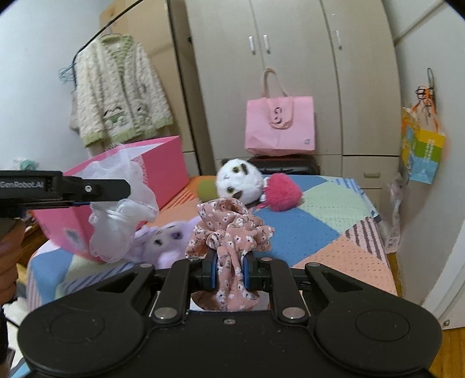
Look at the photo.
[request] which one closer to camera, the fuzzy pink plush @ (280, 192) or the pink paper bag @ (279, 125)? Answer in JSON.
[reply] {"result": "fuzzy pink plush"}
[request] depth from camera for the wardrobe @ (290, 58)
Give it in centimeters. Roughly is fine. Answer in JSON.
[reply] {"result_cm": 84}
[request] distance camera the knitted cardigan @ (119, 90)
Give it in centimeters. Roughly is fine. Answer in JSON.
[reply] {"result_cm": 93}
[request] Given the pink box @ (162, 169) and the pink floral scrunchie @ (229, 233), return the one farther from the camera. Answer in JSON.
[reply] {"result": "pink box"}
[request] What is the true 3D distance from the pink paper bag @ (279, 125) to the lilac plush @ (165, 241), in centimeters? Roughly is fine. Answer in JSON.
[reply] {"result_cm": 83}
